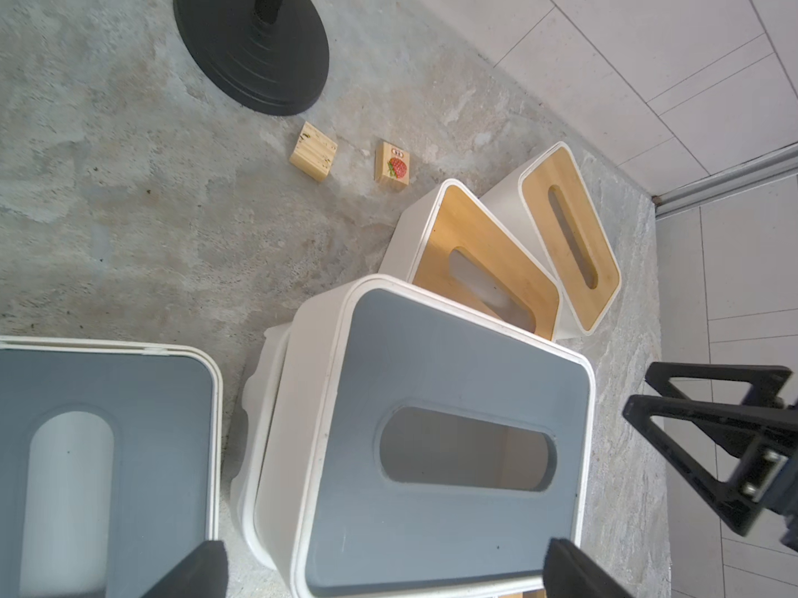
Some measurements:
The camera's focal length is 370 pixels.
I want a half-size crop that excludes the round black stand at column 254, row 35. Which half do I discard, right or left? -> left
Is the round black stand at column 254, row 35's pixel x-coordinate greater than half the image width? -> no
